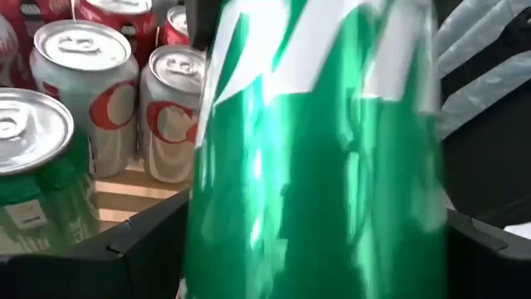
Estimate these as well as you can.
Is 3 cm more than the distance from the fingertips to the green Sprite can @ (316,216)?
No

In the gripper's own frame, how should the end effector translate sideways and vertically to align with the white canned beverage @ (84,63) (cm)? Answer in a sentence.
Shift 12.7 cm left and 5.0 cm up.

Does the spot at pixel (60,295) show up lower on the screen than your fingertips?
Yes.

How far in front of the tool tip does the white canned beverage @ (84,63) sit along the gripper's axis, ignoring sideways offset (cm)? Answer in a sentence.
That'd be 8.2 cm.

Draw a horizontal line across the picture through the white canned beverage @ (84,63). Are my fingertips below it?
Yes.

